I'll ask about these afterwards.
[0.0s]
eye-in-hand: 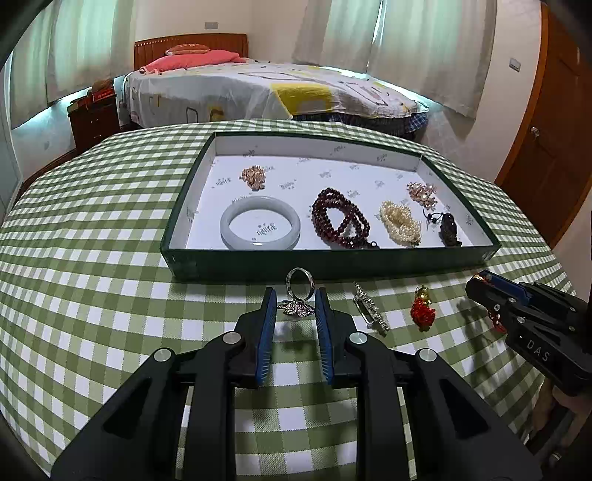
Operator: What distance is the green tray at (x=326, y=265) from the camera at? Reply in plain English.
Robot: Close to 153mm.
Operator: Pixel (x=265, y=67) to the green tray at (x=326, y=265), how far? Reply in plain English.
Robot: Looks like 1411mm.
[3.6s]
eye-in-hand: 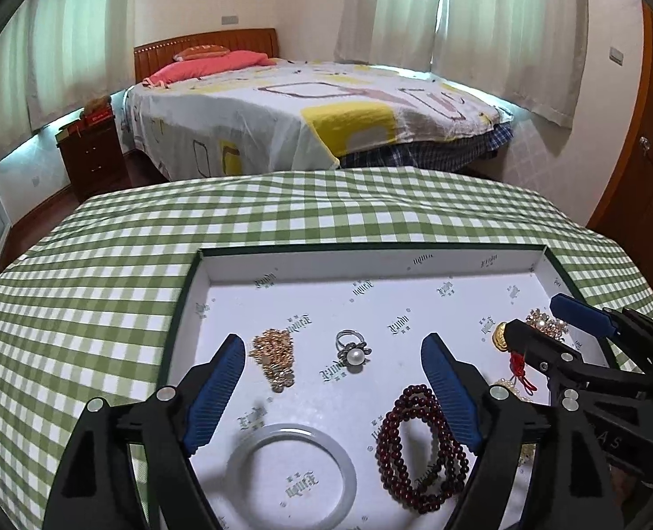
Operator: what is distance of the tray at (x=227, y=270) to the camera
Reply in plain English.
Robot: Approximately 201mm.
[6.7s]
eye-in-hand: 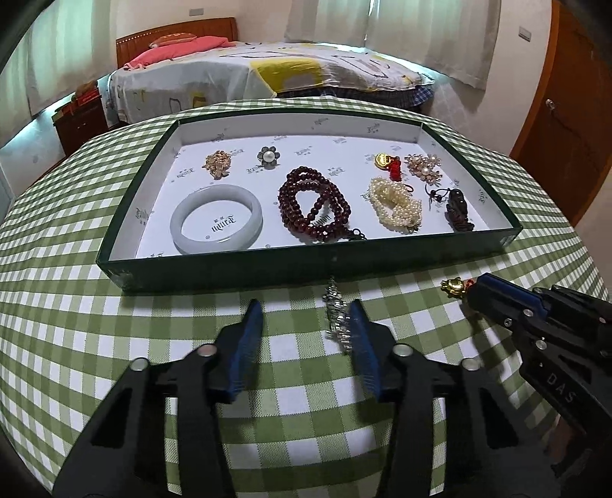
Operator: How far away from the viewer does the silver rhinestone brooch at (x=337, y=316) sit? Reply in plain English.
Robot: Roughly 123mm.
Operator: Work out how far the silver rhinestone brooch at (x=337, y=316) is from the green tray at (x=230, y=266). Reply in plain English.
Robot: Straight line: 62mm.
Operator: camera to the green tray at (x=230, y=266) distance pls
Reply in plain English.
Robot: Close to 114mm.
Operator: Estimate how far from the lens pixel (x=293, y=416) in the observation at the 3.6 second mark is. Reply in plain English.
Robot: 140mm from the camera.
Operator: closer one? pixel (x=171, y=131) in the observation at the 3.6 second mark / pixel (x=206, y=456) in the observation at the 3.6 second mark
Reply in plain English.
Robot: Pixel (x=206, y=456) in the observation at the 3.6 second mark is the nearer one.
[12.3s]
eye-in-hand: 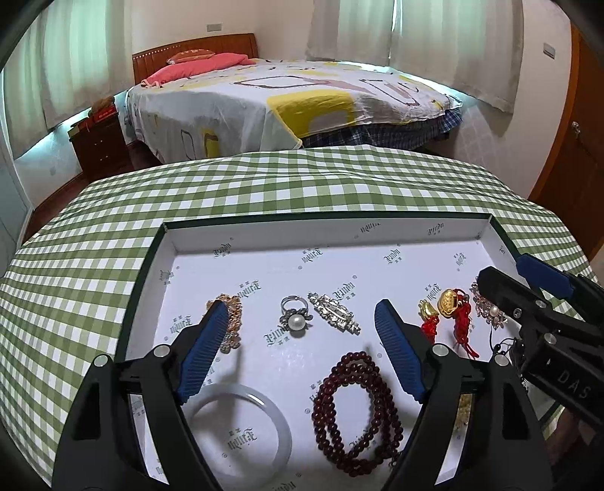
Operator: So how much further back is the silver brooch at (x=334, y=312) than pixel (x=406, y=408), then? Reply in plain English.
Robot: Estimated 50mm.
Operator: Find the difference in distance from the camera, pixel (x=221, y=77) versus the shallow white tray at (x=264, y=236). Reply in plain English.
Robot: Roughly 517mm farther from the camera.
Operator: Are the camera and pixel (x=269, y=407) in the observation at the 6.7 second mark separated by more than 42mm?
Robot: Yes.
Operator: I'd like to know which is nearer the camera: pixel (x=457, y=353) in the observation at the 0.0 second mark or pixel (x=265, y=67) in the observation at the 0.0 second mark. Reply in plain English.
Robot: pixel (x=457, y=353) in the observation at the 0.0 second mark
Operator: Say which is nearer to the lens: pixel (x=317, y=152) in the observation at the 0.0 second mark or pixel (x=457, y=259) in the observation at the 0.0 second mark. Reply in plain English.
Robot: That would be pixel (x=457, y=259) in the observation at the 0.0 second mark.
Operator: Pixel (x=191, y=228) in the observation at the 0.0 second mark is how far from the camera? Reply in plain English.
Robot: Approximately 186mm.
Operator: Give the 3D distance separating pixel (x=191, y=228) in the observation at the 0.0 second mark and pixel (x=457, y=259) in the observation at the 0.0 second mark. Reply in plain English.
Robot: Just about 248mm.
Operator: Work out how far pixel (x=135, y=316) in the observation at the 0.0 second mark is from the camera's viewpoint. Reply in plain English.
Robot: About 123mm.
